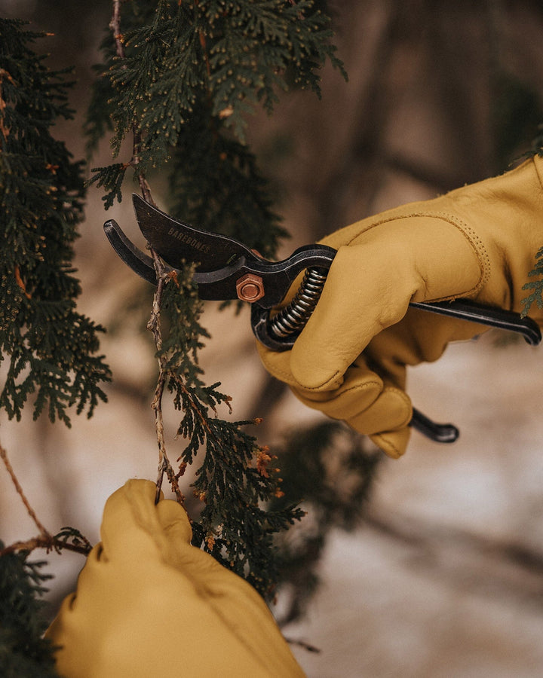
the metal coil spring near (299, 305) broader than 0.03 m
No.

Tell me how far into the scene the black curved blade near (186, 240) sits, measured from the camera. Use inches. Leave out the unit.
14.0

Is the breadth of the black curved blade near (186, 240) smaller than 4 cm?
Yes.

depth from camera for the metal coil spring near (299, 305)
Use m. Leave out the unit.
0.378

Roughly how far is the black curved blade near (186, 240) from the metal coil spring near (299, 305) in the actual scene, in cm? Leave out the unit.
6.0

